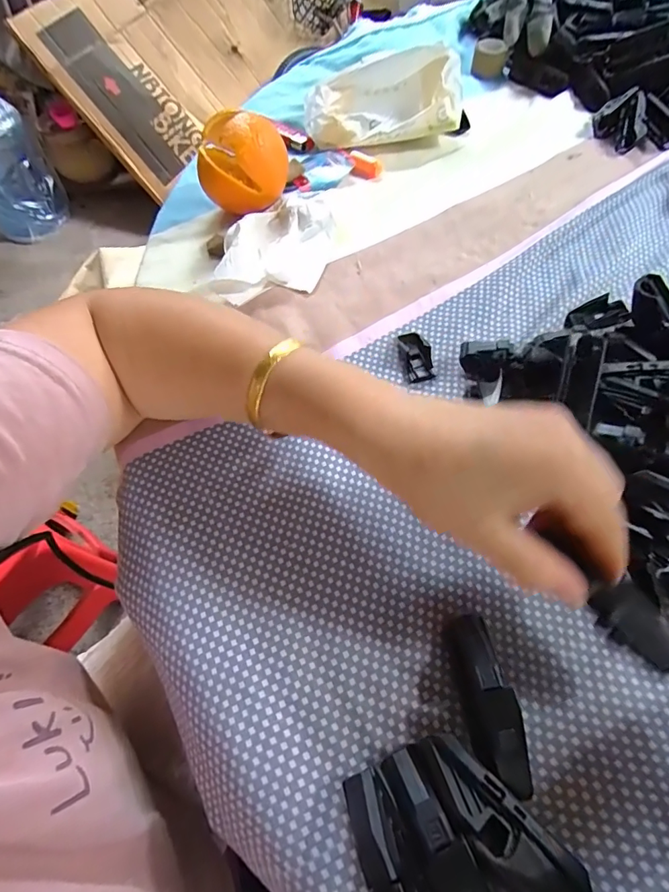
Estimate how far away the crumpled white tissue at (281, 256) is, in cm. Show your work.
Opposite edges: (223, 248), (334, 248)
Real span ≈ 8.9 cm
Span in pixels = 334 - 223 = 111 px
Focal length ≈ 450 px
Distance = focal length × real span / span in pixels = 450 × 8.9 / 111 = 36.1 cm
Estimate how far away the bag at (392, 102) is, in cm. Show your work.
Opposite edges: (305, 110), (461, 86)
Real span ≈ 15.5 cm
Span in pixels = √((461 - 305)² + (110 - 86)²) = 158 px
Distance = focal length × real span / span in pixels = 450 × 15.5 / 158 = 44.1 cm
